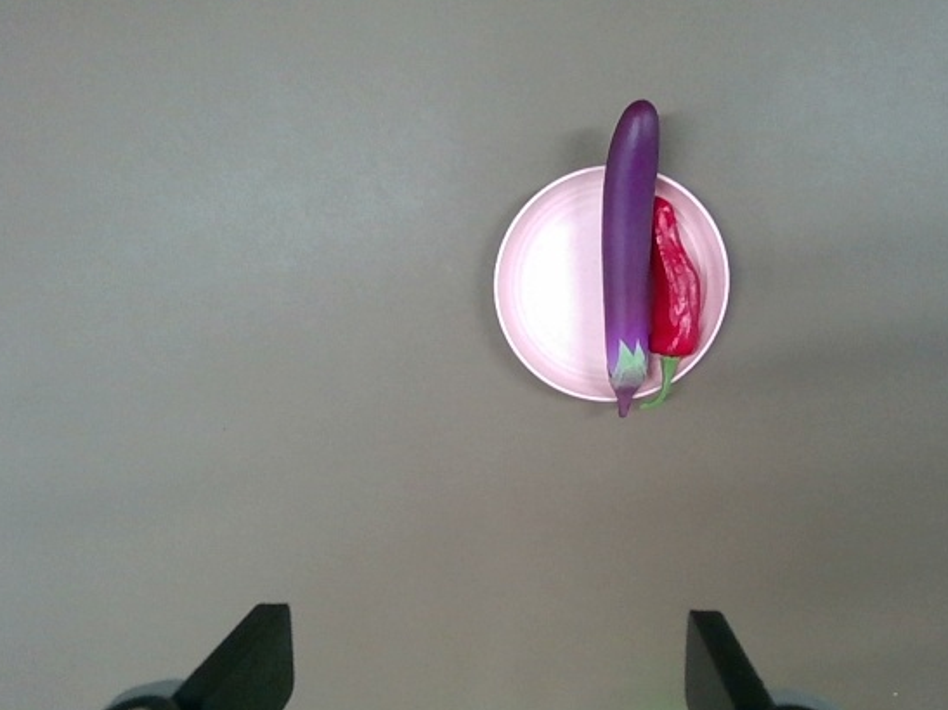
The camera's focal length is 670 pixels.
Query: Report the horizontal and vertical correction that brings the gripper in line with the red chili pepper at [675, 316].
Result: 12.8 cm right, 9.5 cm up
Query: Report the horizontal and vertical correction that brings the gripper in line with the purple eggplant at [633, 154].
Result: 8.4 cm right, 21.2 cm up
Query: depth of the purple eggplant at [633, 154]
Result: 49.6 cm
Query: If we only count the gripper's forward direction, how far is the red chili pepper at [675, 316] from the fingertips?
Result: 40.2 cm
